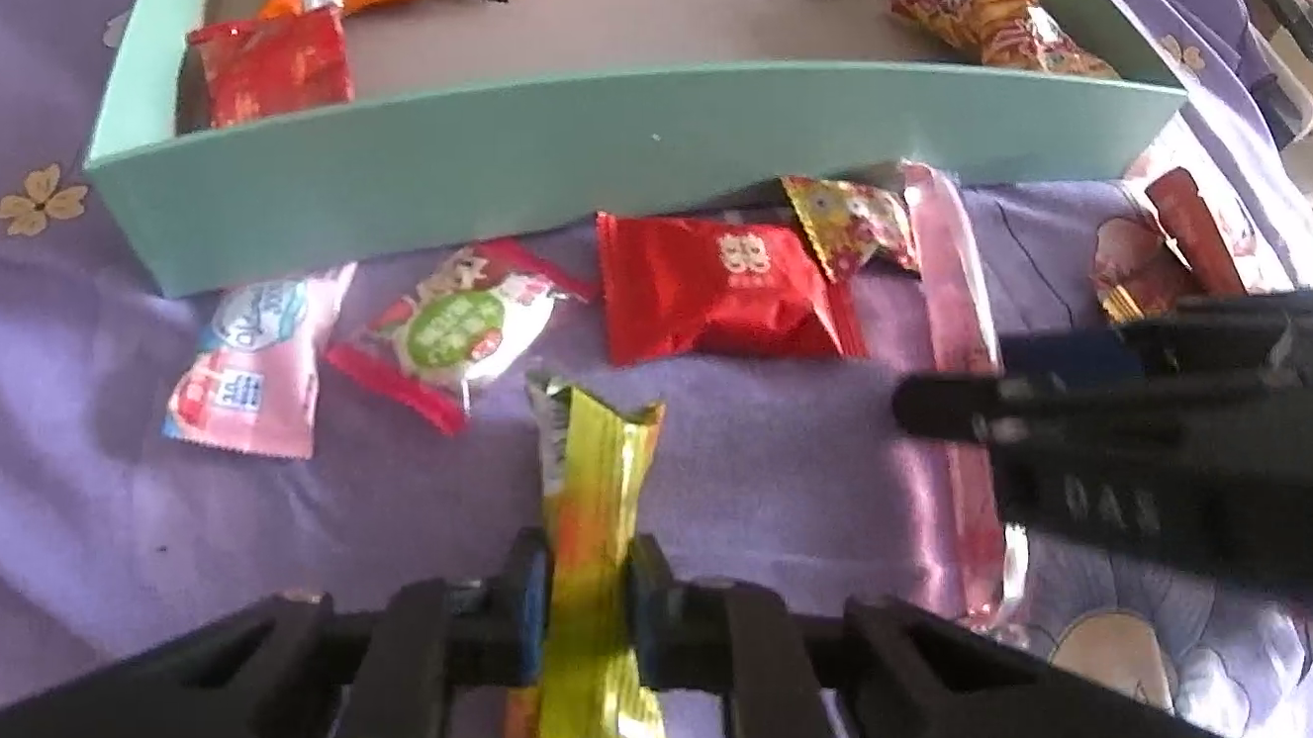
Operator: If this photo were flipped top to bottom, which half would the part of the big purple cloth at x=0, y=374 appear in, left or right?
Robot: Left.
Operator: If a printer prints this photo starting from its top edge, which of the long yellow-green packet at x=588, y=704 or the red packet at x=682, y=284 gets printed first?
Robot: The red packet.
